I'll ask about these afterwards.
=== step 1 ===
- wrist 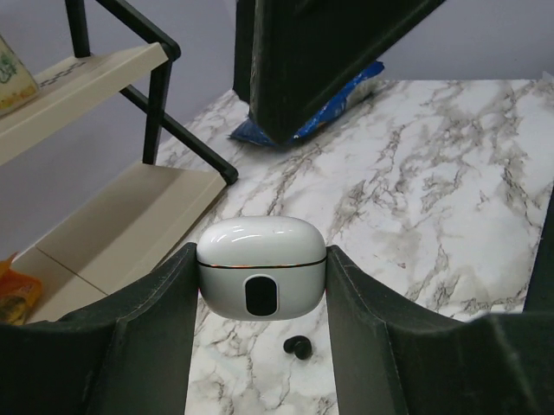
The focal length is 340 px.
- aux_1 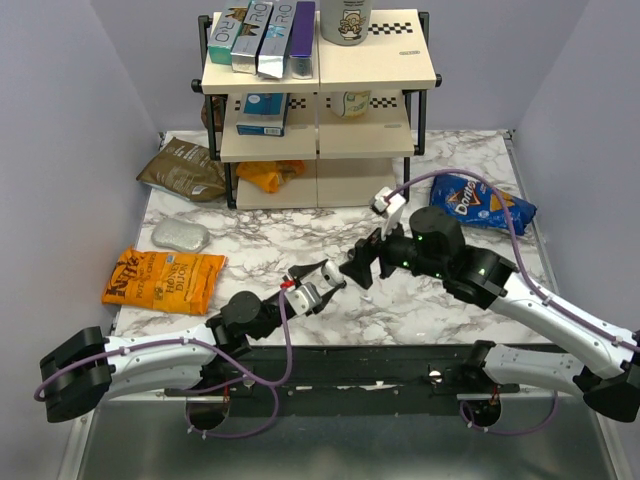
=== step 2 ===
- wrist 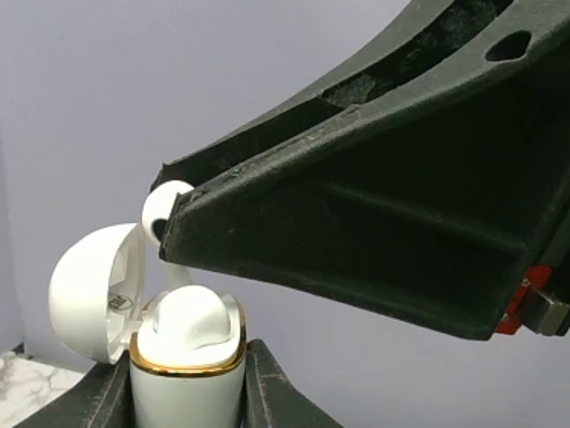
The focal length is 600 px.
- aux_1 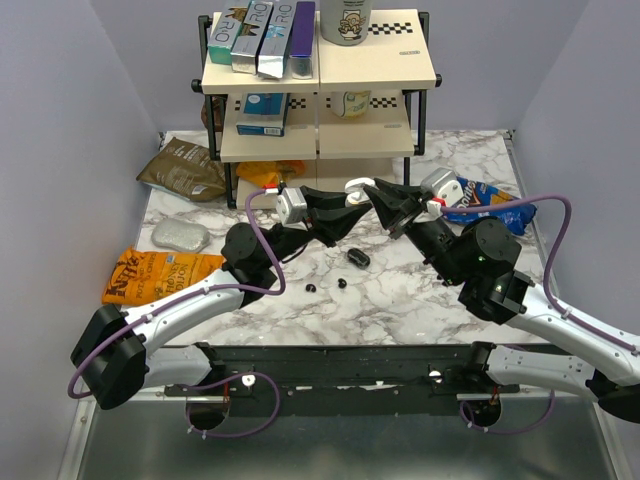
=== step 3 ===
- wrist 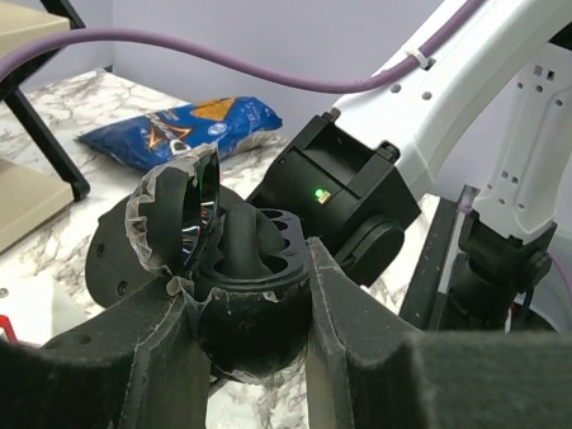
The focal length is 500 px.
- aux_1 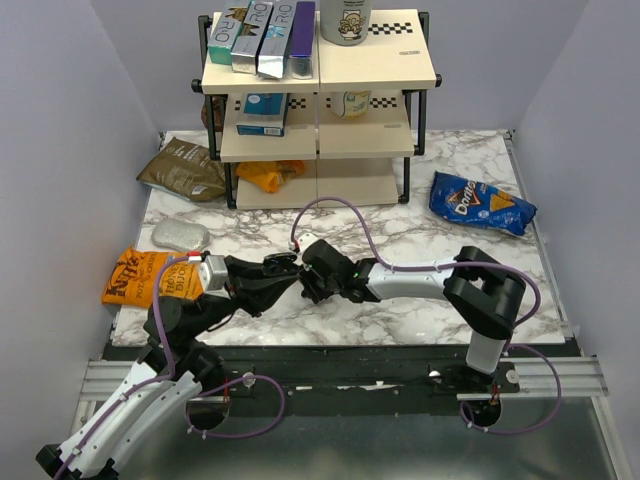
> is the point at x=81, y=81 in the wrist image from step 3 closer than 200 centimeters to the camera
yes
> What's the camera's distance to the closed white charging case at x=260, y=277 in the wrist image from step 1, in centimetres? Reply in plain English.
Somewhere near 12.9 centimeters.
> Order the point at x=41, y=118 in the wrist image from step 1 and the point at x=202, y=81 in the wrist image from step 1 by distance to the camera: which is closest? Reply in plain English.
The point at x=41, y=118 in the wrist image from step 1, it seems.
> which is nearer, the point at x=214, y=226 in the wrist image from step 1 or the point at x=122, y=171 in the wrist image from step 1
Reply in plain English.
The point at x=214, y=226 in the wrist image from step 1 is closest.
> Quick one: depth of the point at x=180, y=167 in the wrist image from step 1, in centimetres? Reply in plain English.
Approximately 65.9 centimeters.
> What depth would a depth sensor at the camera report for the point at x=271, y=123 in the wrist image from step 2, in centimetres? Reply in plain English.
Approximately 15.1 centimeters.
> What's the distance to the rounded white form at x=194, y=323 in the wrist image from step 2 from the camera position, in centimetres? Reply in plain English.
About 11.0 centimeters.
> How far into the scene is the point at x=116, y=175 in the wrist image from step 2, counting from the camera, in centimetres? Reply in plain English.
Depth: 79.1 centimeters.
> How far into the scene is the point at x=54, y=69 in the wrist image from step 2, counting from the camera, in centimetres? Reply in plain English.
Roughly 77.8 centimeters.
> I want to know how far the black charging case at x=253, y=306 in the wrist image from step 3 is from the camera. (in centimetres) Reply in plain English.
Its depth is about 8.9 centimeters.
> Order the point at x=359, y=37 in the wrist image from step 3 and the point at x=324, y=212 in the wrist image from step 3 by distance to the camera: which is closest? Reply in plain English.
The point at x=324, y=212 in the wrist image from step 3 is the nearer one.
